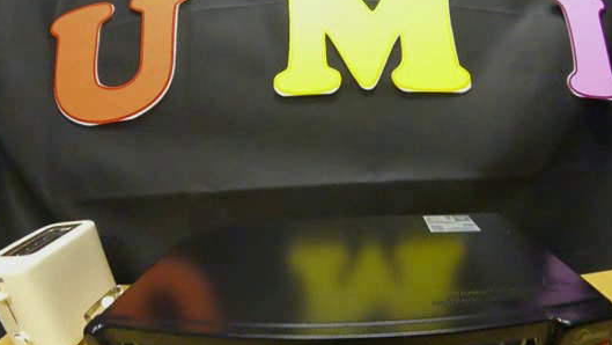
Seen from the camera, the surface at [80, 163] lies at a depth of 60.0 cm.
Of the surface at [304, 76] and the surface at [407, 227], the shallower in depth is the surface at [407, 227].
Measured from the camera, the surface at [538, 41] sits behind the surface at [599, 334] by 41.7 cm.
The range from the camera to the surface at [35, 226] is 62.9 cm.
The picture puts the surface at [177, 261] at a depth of 27.9 cm.
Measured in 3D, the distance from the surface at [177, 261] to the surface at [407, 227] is 20.2 cm.
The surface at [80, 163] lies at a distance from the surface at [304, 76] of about 44.1 cm.
